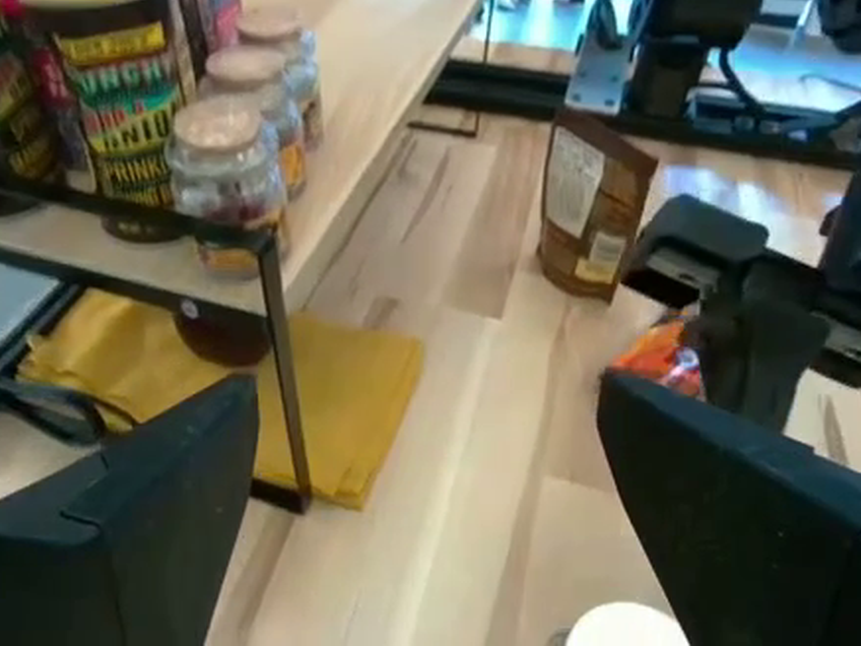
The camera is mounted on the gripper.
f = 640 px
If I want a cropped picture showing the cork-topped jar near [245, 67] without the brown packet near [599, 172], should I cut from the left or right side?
right
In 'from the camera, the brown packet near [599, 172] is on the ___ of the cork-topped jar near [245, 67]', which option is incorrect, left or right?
left
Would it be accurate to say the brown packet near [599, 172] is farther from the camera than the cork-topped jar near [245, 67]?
yes
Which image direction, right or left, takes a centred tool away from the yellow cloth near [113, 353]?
right
